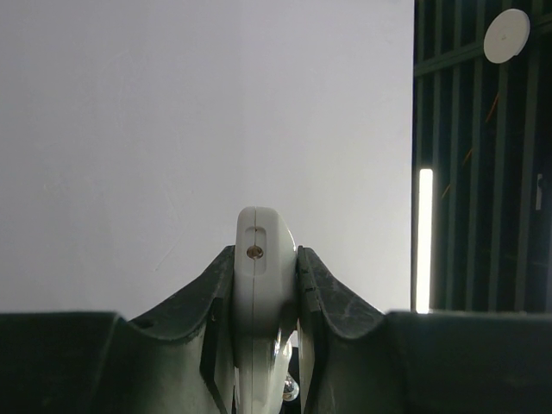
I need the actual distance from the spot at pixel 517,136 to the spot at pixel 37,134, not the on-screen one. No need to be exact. about 282 cm
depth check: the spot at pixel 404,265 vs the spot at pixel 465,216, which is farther the spot at pixel 465,216
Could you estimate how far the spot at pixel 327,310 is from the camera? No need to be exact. about 8 cm
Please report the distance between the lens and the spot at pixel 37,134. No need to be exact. about 62 cm
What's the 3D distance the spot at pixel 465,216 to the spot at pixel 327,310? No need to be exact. about 309 cm
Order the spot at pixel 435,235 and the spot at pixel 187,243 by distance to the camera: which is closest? the spot at pixel 187,243
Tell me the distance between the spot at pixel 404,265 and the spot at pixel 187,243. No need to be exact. about 53 cm
